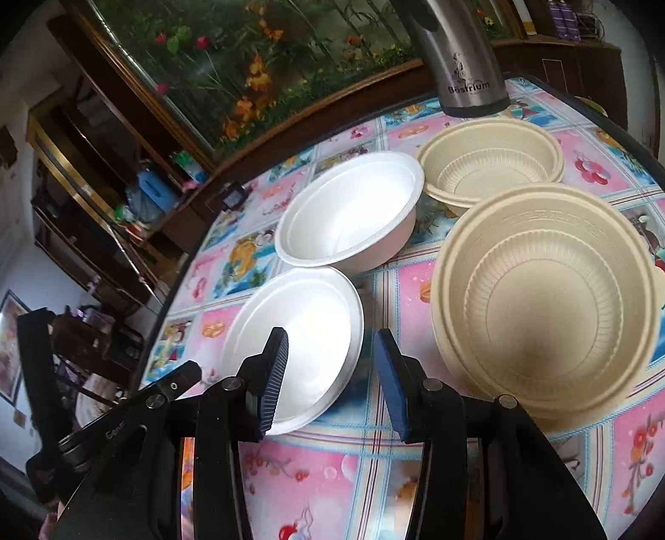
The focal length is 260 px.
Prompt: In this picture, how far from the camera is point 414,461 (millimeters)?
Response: about 122 mm

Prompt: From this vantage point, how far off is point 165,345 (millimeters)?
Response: about 379 mm

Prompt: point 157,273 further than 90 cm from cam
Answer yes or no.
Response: yes

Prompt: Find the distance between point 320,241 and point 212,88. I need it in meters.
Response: about 1.327 m

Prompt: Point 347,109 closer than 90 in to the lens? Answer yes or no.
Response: yes

